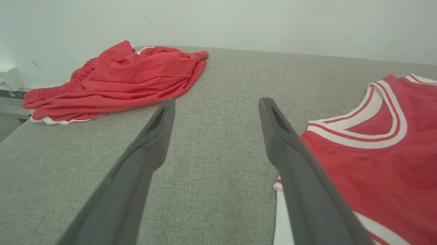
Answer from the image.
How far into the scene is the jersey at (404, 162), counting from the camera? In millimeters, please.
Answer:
Around 180 millimeters
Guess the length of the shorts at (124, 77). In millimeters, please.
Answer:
Around 289 millimeters
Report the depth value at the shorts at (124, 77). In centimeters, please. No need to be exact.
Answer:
Around 28 centimeters
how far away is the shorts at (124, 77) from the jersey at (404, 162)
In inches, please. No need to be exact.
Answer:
Around 12 inches
